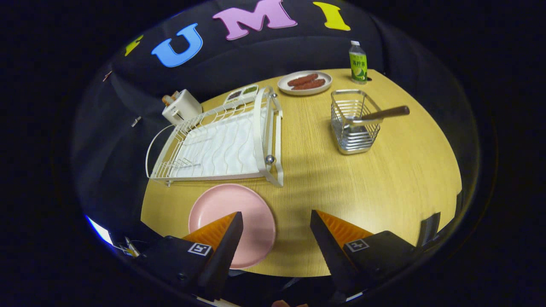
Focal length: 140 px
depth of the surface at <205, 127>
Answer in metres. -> 0.442 m
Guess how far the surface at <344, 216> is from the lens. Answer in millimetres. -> 187 mm
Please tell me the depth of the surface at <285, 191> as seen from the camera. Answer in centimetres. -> 25.0 cm
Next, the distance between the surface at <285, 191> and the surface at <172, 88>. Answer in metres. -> 0.914 m
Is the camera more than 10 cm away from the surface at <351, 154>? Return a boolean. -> True
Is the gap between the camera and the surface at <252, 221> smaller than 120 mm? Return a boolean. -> False
